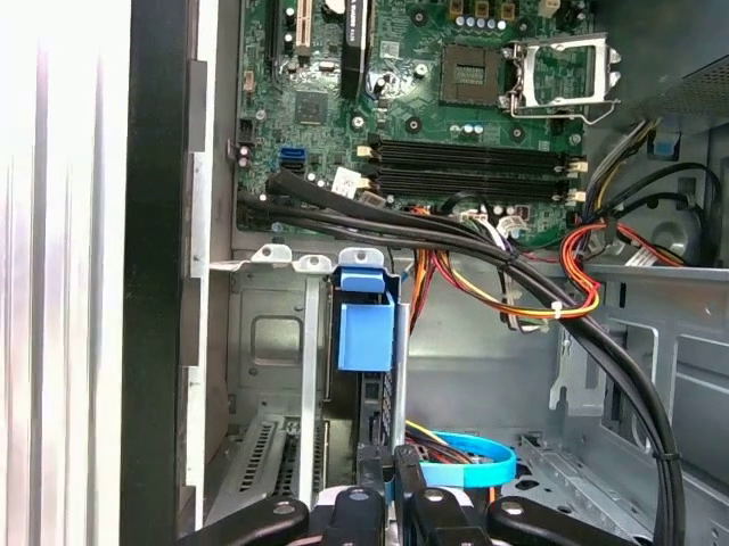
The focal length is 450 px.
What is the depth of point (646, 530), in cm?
23.5
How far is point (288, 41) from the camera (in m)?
0.298
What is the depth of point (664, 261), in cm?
29.3
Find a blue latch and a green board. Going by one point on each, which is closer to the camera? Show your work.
Blue latch: at (366, 323), depth ≈ 18.0 cm
Green board: at (314, 122), depth ≈ 31.1 cm
Depths: 18.0 < 31.1
Closer to the camera: blue latch
